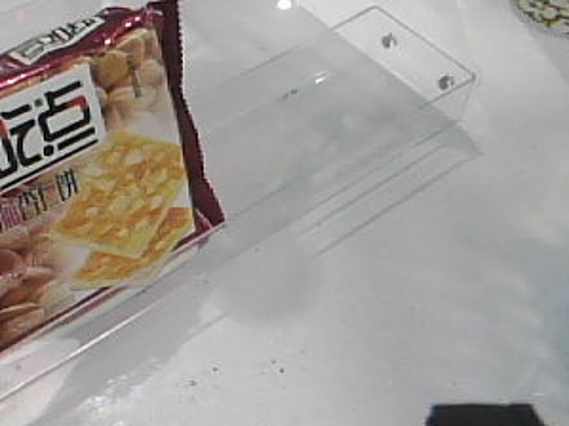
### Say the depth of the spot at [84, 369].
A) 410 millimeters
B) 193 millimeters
A

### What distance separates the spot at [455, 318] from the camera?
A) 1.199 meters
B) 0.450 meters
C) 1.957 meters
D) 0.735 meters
B

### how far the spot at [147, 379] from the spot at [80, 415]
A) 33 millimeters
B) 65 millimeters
A

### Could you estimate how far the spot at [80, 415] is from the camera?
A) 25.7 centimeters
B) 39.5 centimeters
B

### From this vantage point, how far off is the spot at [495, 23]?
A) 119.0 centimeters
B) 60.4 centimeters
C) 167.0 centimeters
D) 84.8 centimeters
B

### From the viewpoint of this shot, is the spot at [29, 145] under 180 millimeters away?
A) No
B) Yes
A

